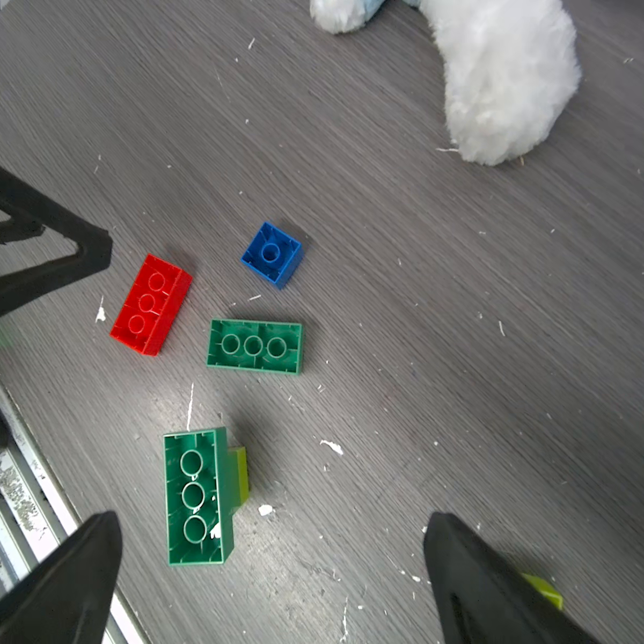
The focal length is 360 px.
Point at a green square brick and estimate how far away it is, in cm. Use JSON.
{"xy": [250, 345], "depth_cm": 24.5}
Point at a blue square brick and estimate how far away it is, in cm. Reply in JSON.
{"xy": [271, 256], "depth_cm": 25.6}
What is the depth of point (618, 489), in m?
0.208
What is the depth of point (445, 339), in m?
0.238
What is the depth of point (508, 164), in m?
0.247
